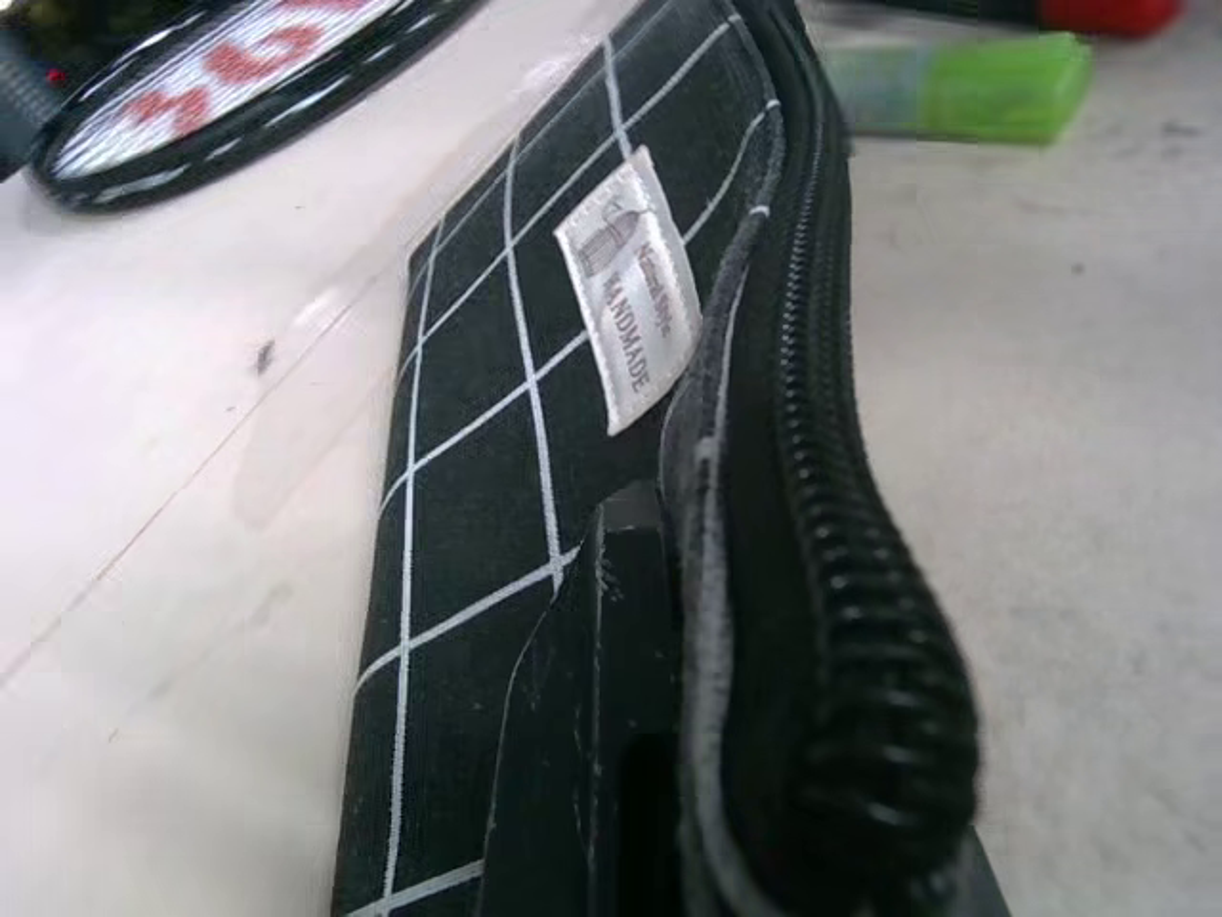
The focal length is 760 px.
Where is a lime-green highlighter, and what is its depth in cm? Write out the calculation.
Location: (1007, 90)
Edge pixels: (955, 44), (962, 139)
Size in the image = √((962 - 955)² + (139 - 44)²) = 95 px
Real size ≈ 2.5 cm
Distance = focal length · real size / size in the image = 760 · 2.5 / 95 = 20.0 cm
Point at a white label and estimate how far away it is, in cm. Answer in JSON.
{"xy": [621, 243], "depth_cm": 13.6}
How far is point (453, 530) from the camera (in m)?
0.152
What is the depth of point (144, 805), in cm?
14.9
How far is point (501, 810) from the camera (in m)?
0.063
